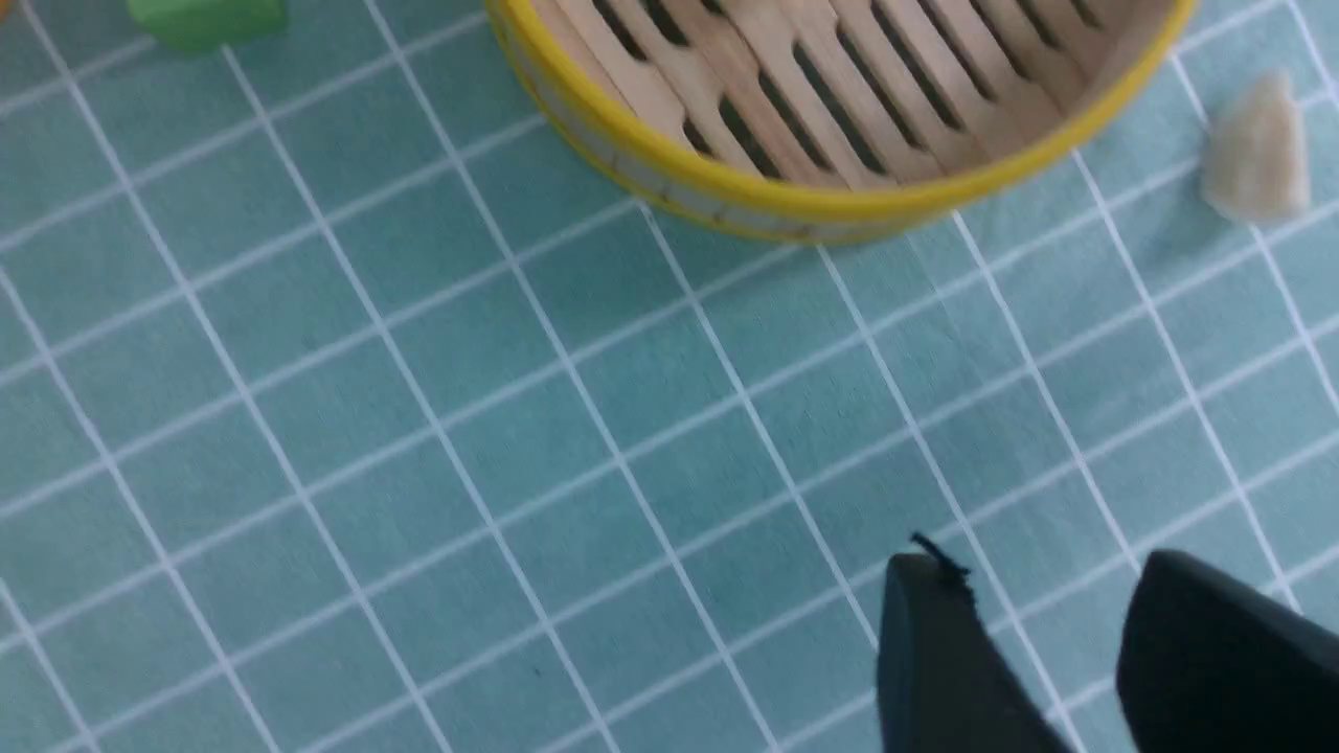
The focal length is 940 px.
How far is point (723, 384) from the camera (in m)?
0.327
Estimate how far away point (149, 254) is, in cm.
30.8
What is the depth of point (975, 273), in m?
0.334
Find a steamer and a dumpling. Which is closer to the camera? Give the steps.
Steamer: pixel (837, 198), depth ≈ 26.3 cm
Dumpling: pixel (1254, 151), depth ≈ 32.4 cm
Depths: 26.3 < 32.4
Closer: steamer
